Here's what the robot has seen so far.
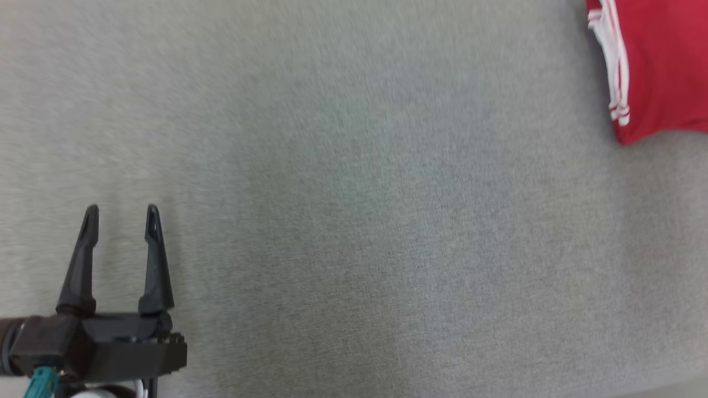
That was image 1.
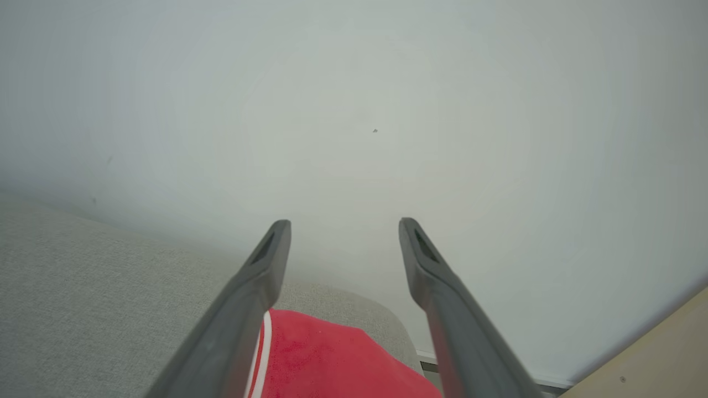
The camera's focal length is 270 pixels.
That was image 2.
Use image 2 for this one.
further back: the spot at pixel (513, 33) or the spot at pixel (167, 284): the spot at pixel (513, 33)
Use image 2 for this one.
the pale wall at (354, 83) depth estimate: 392mm
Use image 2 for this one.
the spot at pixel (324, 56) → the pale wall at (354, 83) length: 54mm
